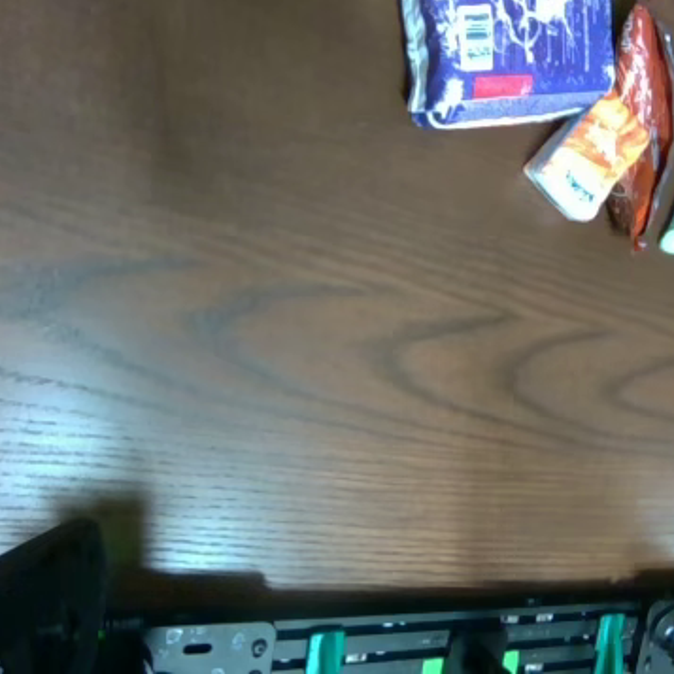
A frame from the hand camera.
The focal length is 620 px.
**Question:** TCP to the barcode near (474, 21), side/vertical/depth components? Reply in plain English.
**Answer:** 44 millimeters to the right, 80 millimeters up and 309 millimeters forward.

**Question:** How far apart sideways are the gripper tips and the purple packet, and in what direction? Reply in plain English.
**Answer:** Just about 66 millimeters to the right.

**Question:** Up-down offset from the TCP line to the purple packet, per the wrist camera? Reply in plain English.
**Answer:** Looks like 64 millimeters up.

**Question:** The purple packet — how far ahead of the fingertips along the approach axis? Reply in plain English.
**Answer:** Looks like 312 millimeters.

